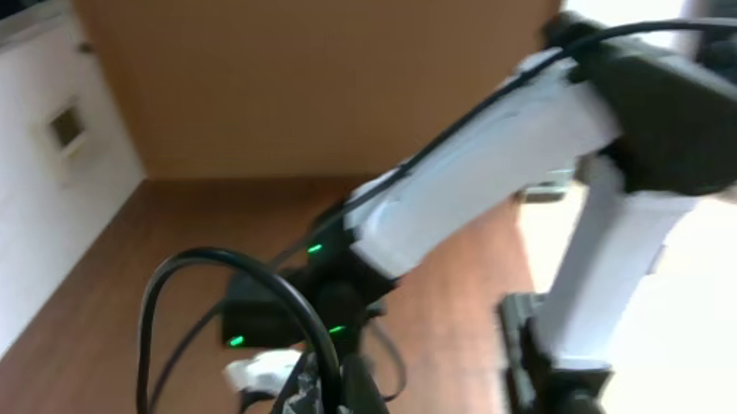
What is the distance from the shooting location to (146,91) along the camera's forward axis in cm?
91.7

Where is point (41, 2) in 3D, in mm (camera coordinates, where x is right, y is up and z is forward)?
(-579, 363, 803)

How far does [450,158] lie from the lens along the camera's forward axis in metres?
0.32

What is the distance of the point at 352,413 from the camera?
0.07 m

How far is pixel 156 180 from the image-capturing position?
105.7 cm

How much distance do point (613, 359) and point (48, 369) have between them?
2.386 feet

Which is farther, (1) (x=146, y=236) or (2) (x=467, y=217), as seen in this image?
(1) (x=146, y=236)

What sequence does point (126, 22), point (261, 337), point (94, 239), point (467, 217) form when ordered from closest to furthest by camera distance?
point (467, 217)
point (261, 337)
point (126, 22)
point (94, 239)

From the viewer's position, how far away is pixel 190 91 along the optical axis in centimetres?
91.2

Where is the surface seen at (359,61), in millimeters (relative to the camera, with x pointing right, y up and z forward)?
(-17, 262, 857)

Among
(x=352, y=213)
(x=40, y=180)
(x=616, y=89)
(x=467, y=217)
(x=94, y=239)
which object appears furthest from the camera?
(x=94, y=239)

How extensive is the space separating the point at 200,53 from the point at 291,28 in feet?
0.59

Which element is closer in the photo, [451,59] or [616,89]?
[616,89]

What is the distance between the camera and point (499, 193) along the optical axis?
327 mm

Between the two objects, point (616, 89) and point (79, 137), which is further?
point (79, 137)

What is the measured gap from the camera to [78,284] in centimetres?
79.4

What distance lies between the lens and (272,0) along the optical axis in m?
0.80

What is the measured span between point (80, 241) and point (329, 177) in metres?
0.50

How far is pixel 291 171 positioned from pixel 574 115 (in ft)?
2.57

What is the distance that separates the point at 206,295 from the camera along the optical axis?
0.76 metres

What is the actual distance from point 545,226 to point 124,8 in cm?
84.0

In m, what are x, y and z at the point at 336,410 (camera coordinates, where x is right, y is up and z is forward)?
(-0.005, -0.031, 0.071)

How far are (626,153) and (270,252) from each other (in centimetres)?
63.5
